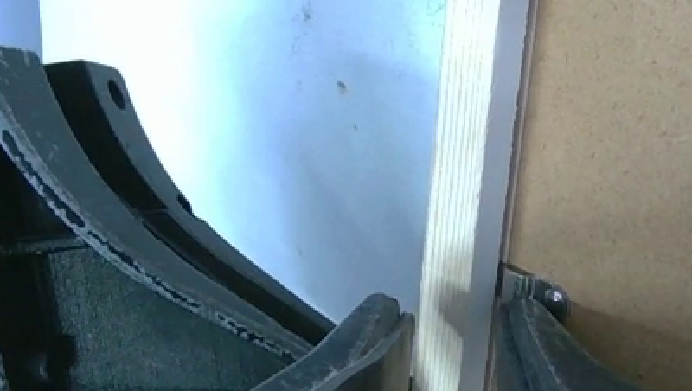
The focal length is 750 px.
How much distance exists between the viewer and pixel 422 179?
18.4cm

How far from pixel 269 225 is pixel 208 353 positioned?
0.106 meters

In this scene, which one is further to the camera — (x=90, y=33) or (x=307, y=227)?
(x=90, y=33)

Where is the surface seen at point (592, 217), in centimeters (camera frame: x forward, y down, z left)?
(12.7, 0.4, -4.3)

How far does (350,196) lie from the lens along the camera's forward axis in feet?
0.698

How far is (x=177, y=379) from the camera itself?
15.4cm

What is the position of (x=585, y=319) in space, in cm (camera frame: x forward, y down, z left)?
(13.1, 2.3, -4.4)

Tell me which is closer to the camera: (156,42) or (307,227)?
(307,227)

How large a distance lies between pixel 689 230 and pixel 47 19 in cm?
42.4

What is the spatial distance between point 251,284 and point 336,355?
0.212 feet

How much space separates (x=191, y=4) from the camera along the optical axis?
28.7 centimetres

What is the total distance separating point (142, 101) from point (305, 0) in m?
0.144

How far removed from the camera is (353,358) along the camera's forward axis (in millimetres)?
107

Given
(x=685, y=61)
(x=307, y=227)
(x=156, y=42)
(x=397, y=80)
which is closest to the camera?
(x=685, y=61)

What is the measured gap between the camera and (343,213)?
0.714 ft

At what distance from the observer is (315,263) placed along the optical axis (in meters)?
0.234

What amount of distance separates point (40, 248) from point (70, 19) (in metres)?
0.303

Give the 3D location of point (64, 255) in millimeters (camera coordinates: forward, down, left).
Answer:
(152, 11, 52)

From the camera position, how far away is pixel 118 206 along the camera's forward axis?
0.154m

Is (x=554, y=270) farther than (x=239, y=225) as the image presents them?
No

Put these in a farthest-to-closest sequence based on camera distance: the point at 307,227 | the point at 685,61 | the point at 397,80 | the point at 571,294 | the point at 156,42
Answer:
the point at 156,42, the point at 307,227, the point at 397,80, the point at 571,294, the point at 685,61

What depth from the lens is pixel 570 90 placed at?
0.129 meters

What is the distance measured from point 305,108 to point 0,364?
11.3 cm
